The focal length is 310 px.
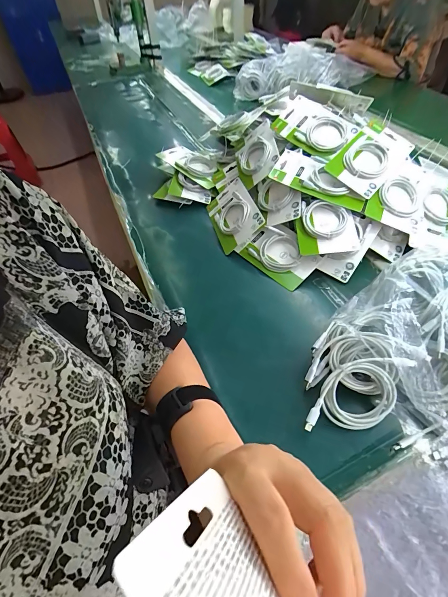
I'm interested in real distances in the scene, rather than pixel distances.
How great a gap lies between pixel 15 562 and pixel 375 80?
205.6 centimetres

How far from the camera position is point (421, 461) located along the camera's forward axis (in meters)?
0.35

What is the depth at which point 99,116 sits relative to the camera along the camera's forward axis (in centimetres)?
144.6

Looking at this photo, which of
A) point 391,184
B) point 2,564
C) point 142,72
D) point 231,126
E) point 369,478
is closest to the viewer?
point 2,564

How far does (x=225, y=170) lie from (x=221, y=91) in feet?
3.17

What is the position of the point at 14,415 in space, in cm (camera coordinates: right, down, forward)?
(-12.8, 7.2, 18.7)

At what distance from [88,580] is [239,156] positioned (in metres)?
0.73

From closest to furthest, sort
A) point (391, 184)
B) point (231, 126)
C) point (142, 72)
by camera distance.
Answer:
1. point (391, 184)
2. point (231, 126)
3. point (142, 72)

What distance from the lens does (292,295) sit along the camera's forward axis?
545mm

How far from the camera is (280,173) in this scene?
0.61m

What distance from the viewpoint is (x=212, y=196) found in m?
0.73

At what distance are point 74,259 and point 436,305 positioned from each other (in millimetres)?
439

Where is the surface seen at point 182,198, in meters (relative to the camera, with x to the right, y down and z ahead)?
(-0.095, -0.232, 0.711)

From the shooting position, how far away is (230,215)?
2.124 feet

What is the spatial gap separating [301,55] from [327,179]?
0.88 metres

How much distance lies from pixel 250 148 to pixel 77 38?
6.188 feet

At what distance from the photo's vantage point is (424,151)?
2.784ft

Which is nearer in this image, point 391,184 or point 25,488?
point 25,488

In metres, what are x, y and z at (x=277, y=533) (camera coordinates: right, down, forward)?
(0.025, 0.111, 0.144)

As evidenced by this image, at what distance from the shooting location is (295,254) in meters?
0.57

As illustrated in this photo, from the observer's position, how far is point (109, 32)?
6.168ft

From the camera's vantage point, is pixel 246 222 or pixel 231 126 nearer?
pixel 246 222

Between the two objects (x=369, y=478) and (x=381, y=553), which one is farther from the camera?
(x=369, y=478)
